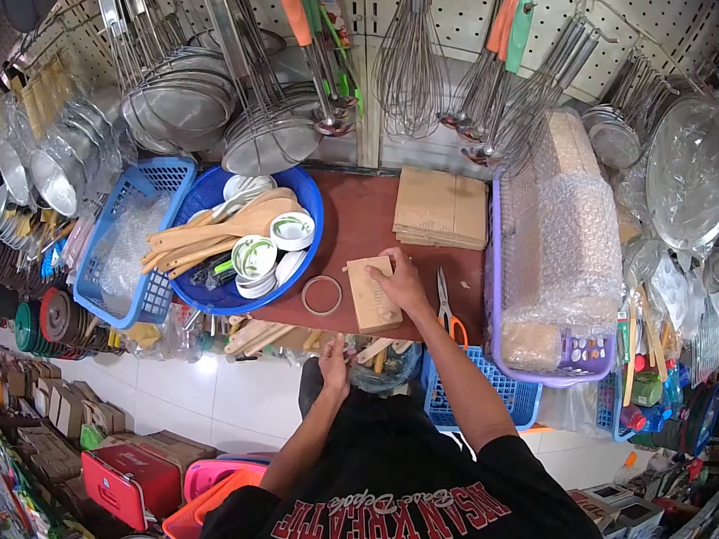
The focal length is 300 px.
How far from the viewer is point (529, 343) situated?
1.616ft

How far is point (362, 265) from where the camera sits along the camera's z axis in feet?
1.861

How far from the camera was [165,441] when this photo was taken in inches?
44.56

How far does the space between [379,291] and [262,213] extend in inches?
11.27

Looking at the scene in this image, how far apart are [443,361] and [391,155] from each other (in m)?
0.524

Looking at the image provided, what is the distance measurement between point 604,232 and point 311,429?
1.790ft

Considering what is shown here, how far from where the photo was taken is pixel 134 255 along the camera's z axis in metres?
0.606

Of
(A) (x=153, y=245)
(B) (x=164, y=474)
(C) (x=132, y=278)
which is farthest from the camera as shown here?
(B) (x=164, y=474)

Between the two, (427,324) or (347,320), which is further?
(347,320)

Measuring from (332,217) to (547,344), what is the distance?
1.797 ft

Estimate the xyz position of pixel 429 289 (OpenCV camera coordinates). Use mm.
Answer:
(150, 41, 625)

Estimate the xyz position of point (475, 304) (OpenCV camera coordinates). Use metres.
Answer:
(0.262, 0.078, 0.634)

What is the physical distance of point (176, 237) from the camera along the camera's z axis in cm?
48.3

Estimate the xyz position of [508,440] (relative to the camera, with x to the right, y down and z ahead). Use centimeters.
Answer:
(82.2, 92.5, 128.3)

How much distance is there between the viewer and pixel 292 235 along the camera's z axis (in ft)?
1.955

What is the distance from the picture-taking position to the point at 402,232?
0.650 meters

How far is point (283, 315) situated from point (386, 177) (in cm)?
41.5

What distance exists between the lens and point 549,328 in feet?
1.646

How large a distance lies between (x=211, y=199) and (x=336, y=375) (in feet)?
1.568

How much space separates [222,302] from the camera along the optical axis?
59.1 cm

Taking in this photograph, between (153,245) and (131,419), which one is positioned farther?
(131,419)

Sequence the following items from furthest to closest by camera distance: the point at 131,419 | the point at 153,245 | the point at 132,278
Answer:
the point at 131,419, the point at 132,278, the point at 153,245

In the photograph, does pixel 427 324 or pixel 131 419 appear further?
pixel 131 419
